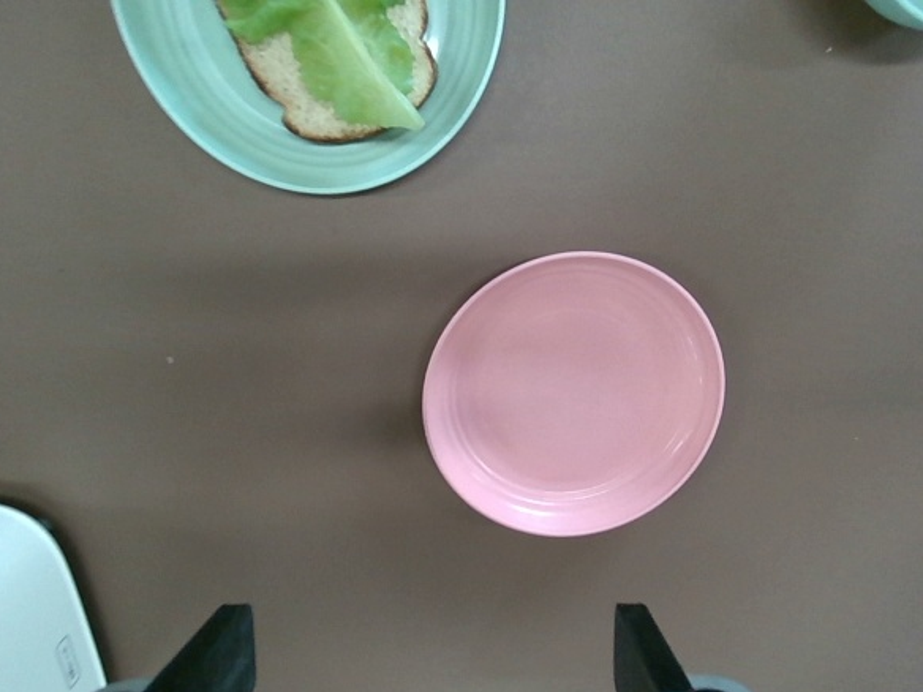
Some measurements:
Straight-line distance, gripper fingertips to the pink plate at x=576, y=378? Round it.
27 cm, roughly.

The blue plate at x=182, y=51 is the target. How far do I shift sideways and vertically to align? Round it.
15 cm to the left and 23 cm up should do it.

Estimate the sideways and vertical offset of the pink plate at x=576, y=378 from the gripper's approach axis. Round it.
In the tool frame, pointing the fingers straight at the pink plate at x=576, y=378 calls for a shift of 8 cm to the right and 4 cm up.

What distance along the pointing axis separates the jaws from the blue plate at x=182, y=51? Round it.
Roughly 18 cm.

